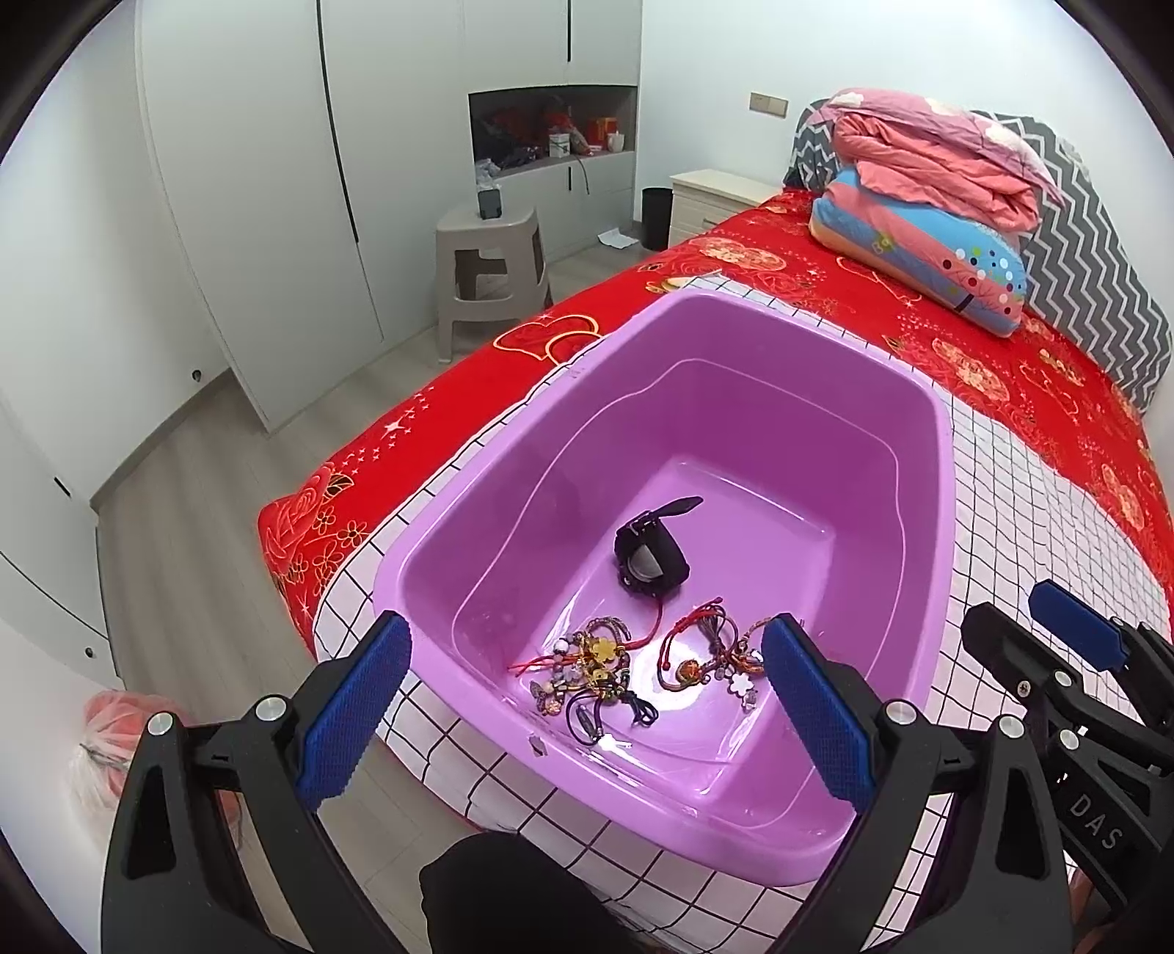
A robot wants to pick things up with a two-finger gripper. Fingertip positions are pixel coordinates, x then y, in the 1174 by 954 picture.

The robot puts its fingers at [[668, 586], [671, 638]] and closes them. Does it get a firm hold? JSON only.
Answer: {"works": false, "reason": "slips"}

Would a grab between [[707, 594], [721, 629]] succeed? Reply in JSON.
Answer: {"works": true}

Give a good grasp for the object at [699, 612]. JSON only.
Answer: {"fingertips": [[704, 591], [721, 633]]}

